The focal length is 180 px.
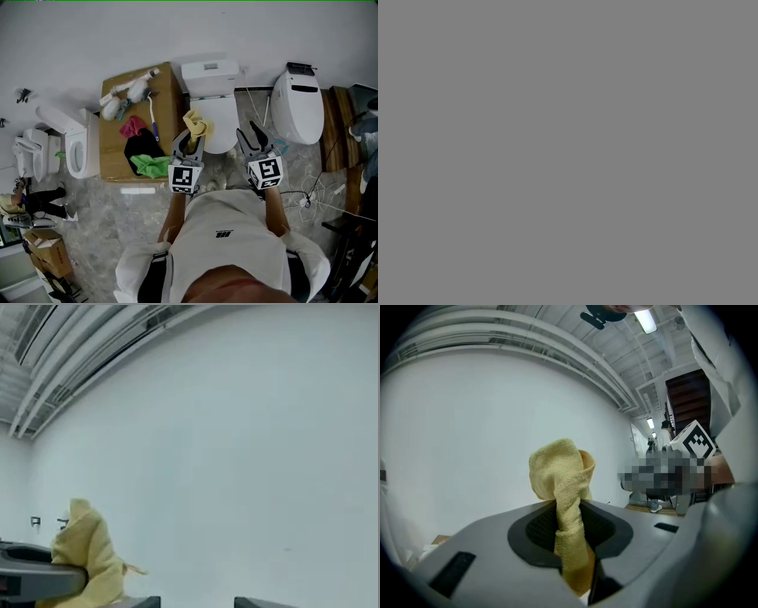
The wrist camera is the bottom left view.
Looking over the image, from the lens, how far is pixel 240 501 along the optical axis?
28.33 inches

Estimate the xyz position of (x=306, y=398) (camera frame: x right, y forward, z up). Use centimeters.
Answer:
(49.6, 71.3, 27.7)

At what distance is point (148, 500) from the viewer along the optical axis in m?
0.995

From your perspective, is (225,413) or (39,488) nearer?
(225,413)

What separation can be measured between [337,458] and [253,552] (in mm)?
499

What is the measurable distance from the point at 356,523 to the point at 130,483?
1.180 metres

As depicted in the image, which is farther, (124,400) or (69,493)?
(69,493)

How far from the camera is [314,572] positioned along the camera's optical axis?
0.478 m

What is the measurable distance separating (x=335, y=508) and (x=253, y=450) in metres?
0.404

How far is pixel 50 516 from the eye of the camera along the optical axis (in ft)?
5.905

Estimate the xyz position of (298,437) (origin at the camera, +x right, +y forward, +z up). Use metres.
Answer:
(0.444, 0.681, 0.096)

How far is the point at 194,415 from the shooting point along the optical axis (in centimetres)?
99.3

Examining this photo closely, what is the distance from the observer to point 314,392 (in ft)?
2.300

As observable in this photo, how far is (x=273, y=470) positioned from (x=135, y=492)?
799 millimetres

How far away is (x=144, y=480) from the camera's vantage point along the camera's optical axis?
1057 mm

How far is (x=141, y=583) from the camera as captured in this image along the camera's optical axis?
849mm

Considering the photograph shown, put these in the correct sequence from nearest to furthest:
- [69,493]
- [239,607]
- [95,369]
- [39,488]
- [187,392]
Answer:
[239,607] → [187,392] → [69,493] → [95,369] → [39,488]

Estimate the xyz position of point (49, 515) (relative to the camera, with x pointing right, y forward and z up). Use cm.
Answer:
(-175.0, 182.5, -63.0)

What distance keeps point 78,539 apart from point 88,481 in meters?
1.493

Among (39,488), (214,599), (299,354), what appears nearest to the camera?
(214,599)

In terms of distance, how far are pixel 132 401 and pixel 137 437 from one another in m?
0.335

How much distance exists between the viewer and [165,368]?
1265 millimetres

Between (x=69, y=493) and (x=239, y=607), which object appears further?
(x=69, y=493)
